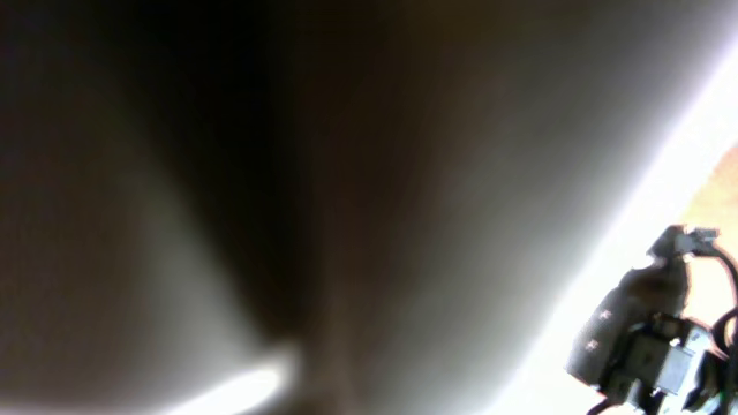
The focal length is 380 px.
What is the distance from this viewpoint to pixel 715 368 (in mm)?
246

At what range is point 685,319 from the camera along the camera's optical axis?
0.741ft

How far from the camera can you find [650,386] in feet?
0.717

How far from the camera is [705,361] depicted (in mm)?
245

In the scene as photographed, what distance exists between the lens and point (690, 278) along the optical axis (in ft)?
0.824

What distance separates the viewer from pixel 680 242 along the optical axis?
25.1 centimetres

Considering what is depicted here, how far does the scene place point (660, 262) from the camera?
0.823ft

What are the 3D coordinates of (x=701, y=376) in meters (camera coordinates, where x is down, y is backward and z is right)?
(0.109, -0.241, 0.215)

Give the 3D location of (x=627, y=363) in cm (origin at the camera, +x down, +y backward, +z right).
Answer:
(9.7, -23.1, 16.0)

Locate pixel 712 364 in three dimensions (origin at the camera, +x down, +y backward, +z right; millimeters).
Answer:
(104, -246, 226)

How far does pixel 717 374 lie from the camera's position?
24.5 cm

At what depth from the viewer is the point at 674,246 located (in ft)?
0.823
